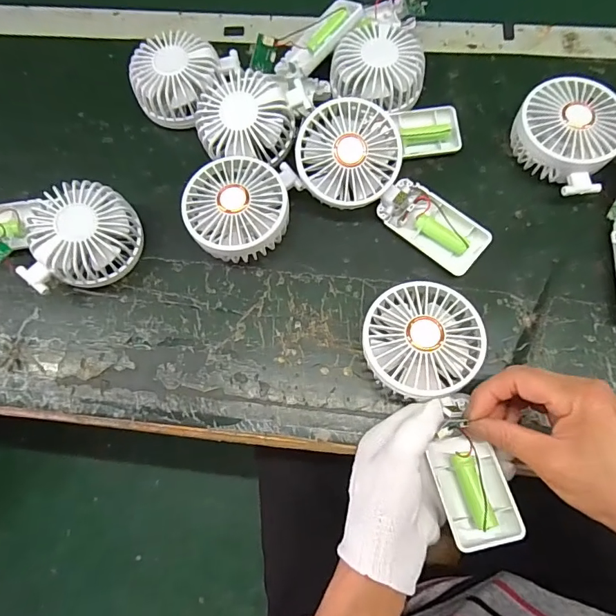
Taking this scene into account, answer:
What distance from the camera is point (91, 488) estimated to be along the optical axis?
3.529ft

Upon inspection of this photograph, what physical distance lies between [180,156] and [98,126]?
95 mm

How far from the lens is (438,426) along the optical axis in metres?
0.29

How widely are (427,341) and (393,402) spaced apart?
0.211 ft

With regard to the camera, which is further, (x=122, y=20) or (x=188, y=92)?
(x=122, y=20)

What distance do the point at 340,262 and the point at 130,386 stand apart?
0.21 meters

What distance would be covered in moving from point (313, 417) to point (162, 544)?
90.1cm

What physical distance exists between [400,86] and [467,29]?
14.3cm

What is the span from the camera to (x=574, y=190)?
37.4 cm

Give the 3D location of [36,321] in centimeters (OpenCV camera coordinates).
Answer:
(-24.2, 1.2, 39.0)

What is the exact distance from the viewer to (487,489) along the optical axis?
29.6cm

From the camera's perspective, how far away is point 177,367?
0.37 meters

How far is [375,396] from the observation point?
0.35 meters

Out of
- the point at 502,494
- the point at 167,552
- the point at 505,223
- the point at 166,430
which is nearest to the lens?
the point at 502,494

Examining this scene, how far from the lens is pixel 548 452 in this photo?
26.2cm

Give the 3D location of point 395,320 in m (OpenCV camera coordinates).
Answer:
(0.065, 0.009, 0.326)

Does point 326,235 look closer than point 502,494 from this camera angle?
No

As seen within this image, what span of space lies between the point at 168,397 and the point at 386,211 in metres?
0.24

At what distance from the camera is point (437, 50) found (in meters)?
0.46

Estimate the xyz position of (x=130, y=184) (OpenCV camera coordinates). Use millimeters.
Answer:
(-172, -119, 424)

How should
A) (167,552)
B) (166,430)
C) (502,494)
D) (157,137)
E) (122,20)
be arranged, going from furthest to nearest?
(167,552) > (122,20) > (157,137) > (166,430) > (502,494)

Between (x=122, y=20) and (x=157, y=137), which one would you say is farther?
(x=122, y=20)

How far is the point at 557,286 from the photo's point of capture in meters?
0.37
